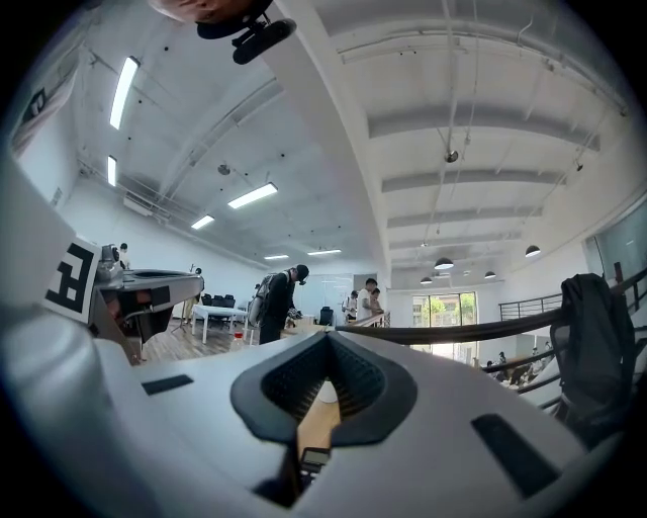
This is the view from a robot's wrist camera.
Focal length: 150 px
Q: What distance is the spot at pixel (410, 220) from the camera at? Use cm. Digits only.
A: 435.2
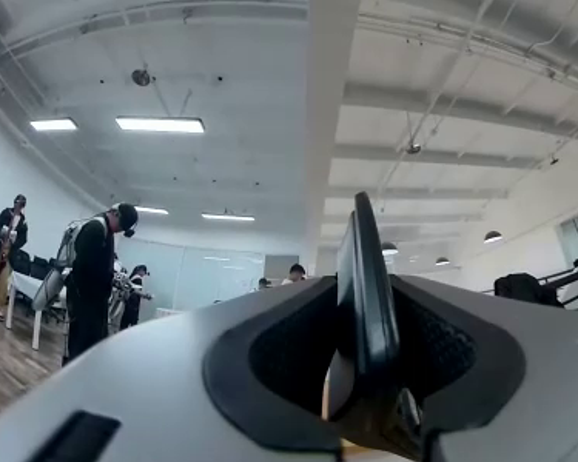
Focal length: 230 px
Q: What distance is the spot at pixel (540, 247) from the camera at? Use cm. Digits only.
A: 411.2
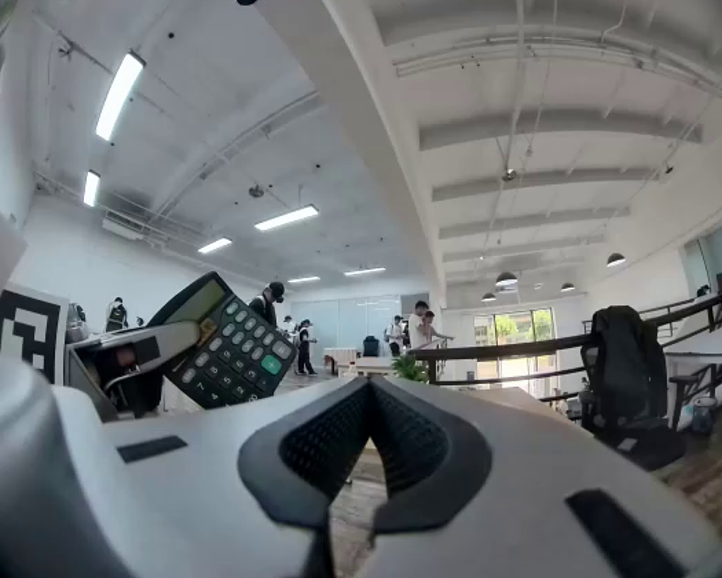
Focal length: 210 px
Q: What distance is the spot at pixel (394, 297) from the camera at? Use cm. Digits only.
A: 700.3
